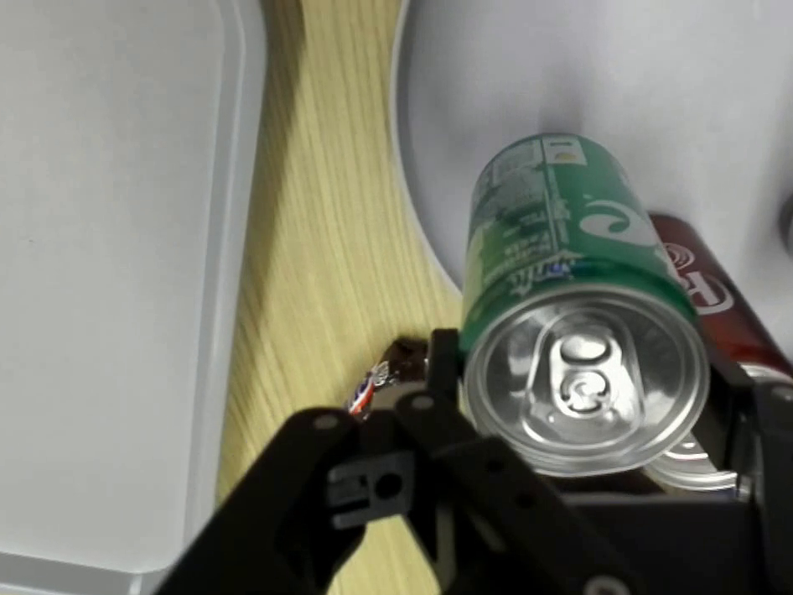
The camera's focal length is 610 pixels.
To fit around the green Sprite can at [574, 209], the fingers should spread 5.2 centimeters.
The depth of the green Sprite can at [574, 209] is 15.8 centimeters.
